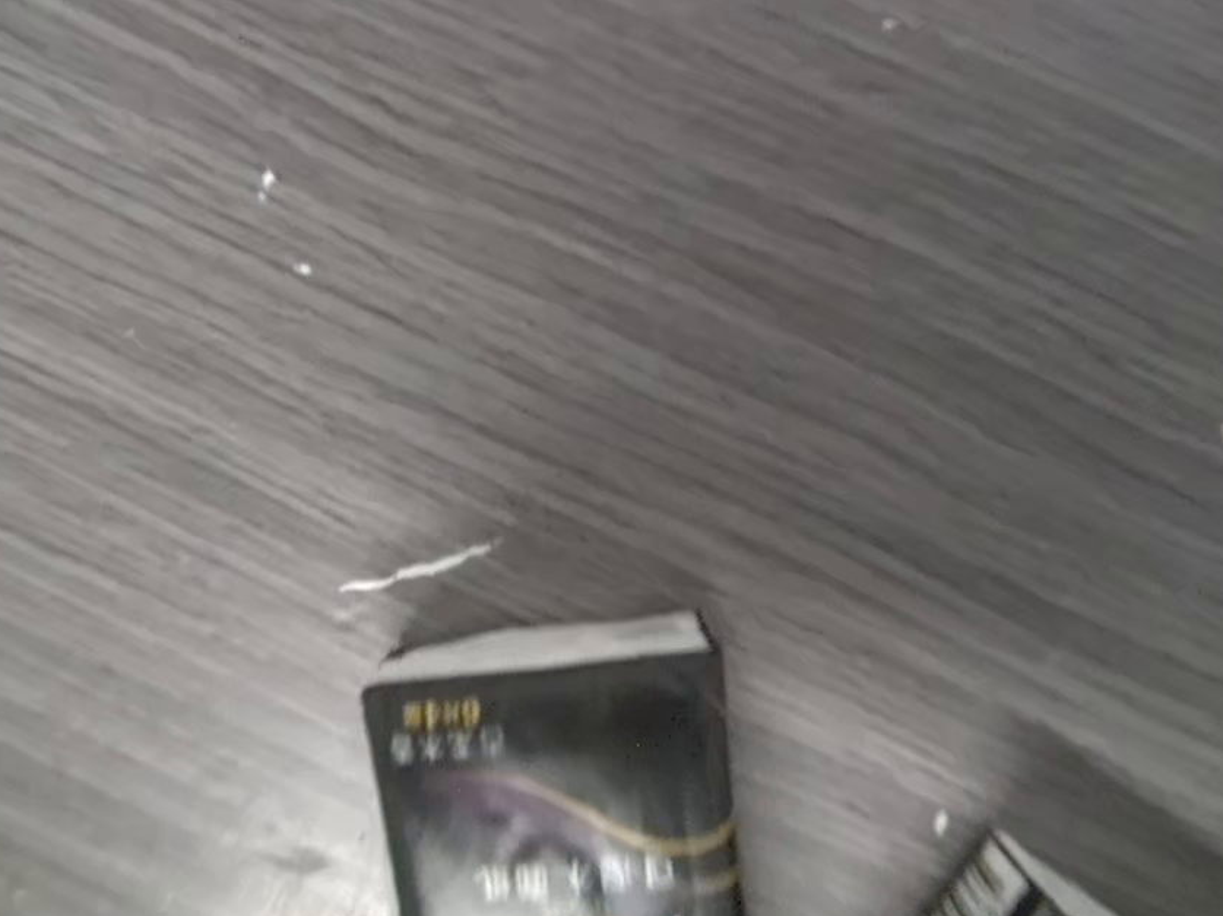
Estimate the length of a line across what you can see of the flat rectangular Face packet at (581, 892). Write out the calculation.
Actual size ≈ 4.5 cm
Edge pixels: (396, 912), (739, 876)
Size in pixels = √((739 - 396)² + (912 - 876)²) = 345 px
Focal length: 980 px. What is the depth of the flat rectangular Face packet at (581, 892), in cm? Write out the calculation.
Distance from the camera = focal length · actual size / size in pixels = 980 · 4.5 / 345 = 12.8 cm
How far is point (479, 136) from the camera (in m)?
0.14
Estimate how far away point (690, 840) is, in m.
0.12
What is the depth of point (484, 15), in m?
0.14
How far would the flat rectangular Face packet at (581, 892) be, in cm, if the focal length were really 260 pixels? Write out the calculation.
Distance from the camera = focal length · actual size / size in pixels = 260 · 4.5 / 345 = 3.4 cm
